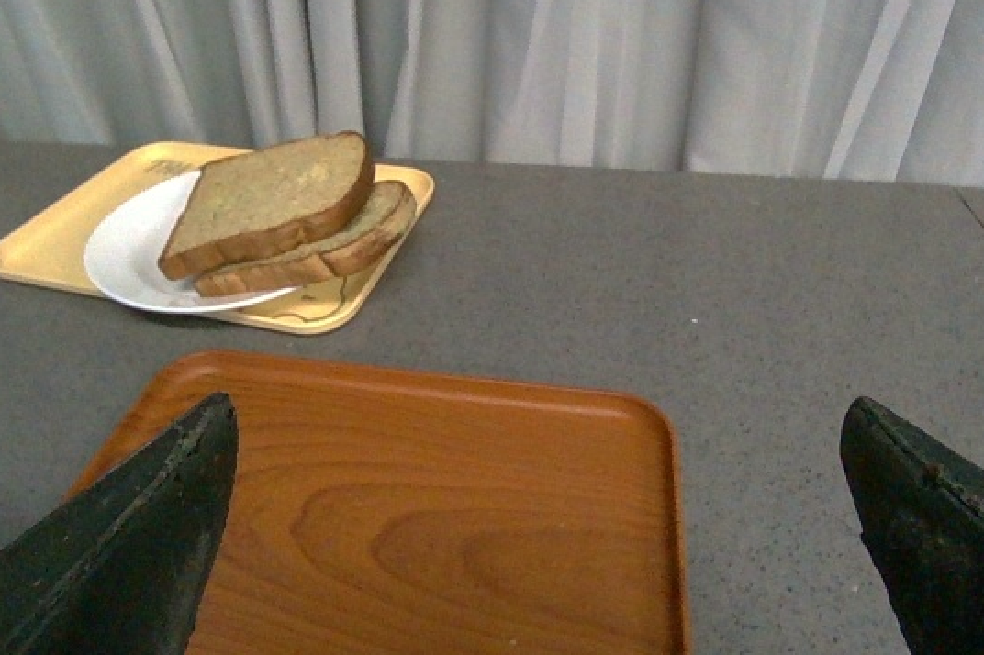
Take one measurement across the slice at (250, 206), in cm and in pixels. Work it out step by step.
Actual size ≈ 14.1 cm
Opposite edges: (174, 226), (372, 175)
Size in the image = √((372 − 174)² + (226 − 175)²) = 204 px
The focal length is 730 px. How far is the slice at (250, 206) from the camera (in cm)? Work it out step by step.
Distance from the camera = focal length × actual size / size in the image = 730 × 14.1 / 204 = 50.5 cm
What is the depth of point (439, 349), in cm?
47.9
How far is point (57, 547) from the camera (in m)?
0.069
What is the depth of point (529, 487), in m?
0.384
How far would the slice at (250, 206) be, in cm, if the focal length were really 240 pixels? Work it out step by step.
Distance from the camera = focal length × actual size / size in the image = 240 × 14.1 / 204 = 16.6 cm
